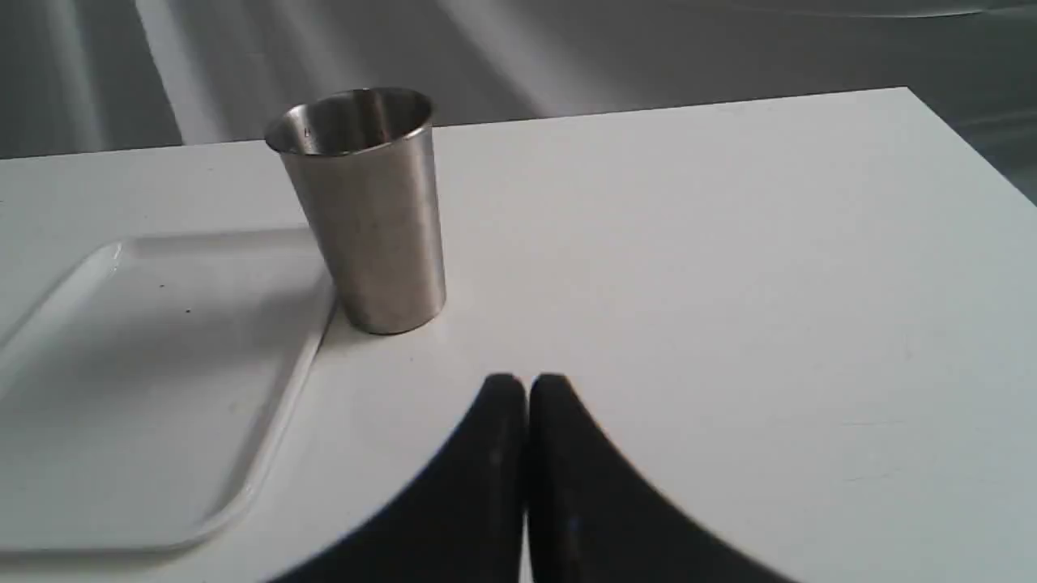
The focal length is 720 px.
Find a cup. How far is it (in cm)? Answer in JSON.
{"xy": [368, 214], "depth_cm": 37.1}
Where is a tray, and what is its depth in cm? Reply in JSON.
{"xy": [137, 454], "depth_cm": 35.7}
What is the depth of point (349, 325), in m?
0.433
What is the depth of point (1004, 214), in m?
0.466
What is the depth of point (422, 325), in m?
0.426
